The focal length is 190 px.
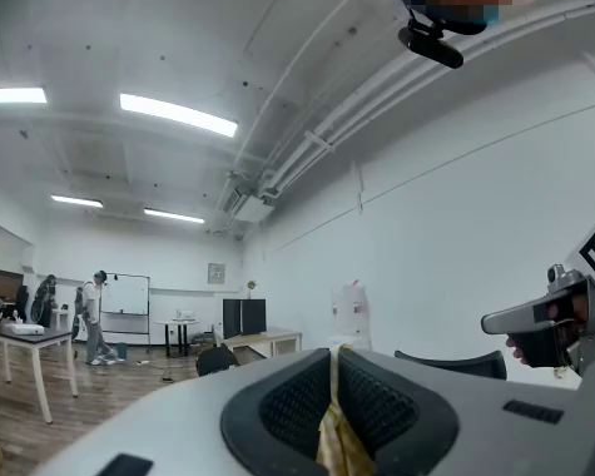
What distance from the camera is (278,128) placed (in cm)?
277.5

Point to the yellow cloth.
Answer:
(342, 467)

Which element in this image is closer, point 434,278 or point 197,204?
point 434,278

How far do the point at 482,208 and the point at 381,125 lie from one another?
4.790 feet

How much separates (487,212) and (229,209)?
3.94 meters

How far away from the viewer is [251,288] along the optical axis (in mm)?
2861

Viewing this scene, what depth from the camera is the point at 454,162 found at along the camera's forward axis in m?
1.12

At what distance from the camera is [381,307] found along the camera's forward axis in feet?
4.88

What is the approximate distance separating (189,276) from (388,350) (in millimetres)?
4948

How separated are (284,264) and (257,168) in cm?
174.9

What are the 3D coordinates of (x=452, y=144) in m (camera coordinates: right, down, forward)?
(1.199, -0.794, 1.144)

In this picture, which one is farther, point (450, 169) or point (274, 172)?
point (274, 172)

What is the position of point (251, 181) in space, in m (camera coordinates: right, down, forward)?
(-0.849, -1.034, 3.438)

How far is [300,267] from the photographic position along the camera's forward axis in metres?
2.79

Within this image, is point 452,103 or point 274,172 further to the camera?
point 274,172

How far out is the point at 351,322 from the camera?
5.057 feet

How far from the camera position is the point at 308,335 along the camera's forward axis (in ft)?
7.70

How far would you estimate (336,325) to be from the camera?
1.58 metres
